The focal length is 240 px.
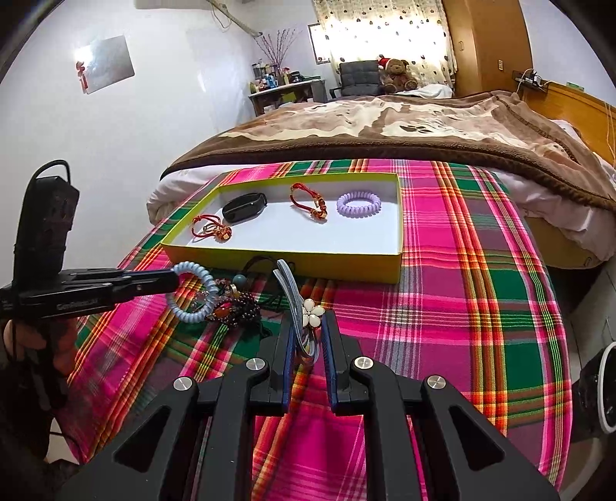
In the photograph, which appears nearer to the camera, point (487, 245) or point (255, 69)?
point (487, 245)

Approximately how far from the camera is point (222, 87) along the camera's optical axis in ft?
5.589

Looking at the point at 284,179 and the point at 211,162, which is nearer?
the point at 284,179

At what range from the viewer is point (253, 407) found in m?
0.063

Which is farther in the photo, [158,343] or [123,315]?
[123,315]

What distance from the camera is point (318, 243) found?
0.245 meters

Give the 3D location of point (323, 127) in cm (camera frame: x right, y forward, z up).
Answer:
(6.9, 84.4, 52.4)

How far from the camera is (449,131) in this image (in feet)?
2.259

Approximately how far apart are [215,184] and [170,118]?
148.3cm

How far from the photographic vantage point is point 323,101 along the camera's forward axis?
210.4 centimetres

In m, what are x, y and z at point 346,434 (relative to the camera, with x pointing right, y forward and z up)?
(0.024, 0.113, -0.106)

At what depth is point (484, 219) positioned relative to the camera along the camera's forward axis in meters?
0.217

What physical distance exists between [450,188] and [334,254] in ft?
0.718

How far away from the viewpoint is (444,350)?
13.7 cm

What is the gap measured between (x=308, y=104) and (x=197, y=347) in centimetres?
196.3

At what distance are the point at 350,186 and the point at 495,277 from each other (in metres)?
0.206

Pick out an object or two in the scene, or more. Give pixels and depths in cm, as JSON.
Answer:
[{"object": "white flower", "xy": [310, 314], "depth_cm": 12.6}, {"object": "yellow-rimmed box", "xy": [346, 265], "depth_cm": 18.8}]

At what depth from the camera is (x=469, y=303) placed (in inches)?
6.11
